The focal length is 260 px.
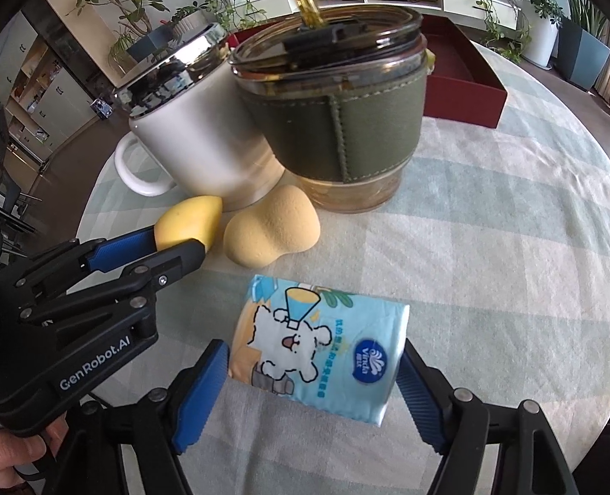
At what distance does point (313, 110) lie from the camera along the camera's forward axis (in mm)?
84

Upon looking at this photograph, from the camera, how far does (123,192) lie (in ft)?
0.826

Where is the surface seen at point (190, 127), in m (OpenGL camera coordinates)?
(-0.059, 0.064, -0.117)

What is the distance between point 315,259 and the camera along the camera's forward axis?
15.5 cm

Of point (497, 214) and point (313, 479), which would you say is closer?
point (313, 479)

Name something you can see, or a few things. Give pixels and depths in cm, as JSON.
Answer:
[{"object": "checked cloth", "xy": [499, 243], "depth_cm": 12.9}, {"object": "tissue pack", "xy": [317, 345], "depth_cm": 10.1}]

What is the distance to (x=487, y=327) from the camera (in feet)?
0.367

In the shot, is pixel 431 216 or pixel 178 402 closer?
pixel 178 402

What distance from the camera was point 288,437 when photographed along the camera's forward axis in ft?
0.370

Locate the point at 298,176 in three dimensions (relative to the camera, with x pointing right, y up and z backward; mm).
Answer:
(-3, 37, -133)

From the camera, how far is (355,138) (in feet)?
0.310

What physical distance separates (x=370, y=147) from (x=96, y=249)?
0.157 meters

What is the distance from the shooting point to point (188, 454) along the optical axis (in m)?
0.116

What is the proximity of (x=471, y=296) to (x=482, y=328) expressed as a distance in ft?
0.065

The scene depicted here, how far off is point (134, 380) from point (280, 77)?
0.211m

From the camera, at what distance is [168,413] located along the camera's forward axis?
0.061 meters

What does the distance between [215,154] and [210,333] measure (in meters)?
0.109
